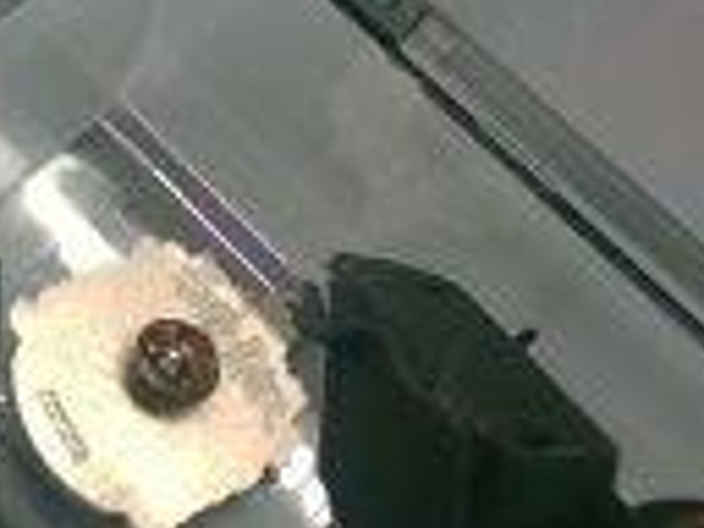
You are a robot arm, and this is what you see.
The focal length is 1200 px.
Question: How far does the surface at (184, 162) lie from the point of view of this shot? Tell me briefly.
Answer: The range from the camera to the surface at (184, 162) is 6.4 inches.

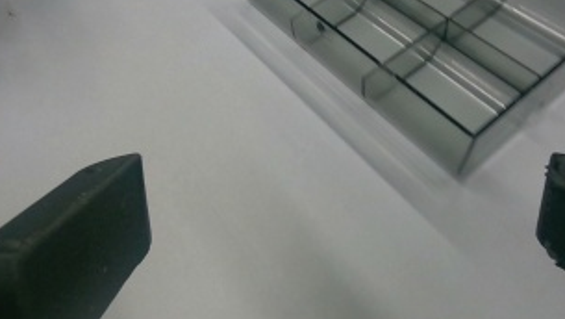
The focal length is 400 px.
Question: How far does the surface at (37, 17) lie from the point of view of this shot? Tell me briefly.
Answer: The range from the camera to the surface at (37, 17) is 11.8 inches.

